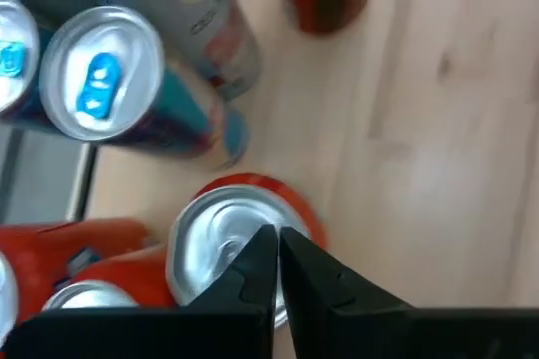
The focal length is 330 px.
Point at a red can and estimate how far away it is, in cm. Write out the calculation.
Position in the image: (321, 16)
Endpoints: (292, 17), (356, 17)
Size in the image = 356 - 292 = 64 px
Actual size ~ 4.4 cm
Depth = focal length * actual size / size in the image = 330 * 4.4 / 64 = 22.7 cm
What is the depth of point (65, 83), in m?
0.125
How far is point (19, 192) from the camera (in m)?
1.356
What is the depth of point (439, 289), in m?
0.250
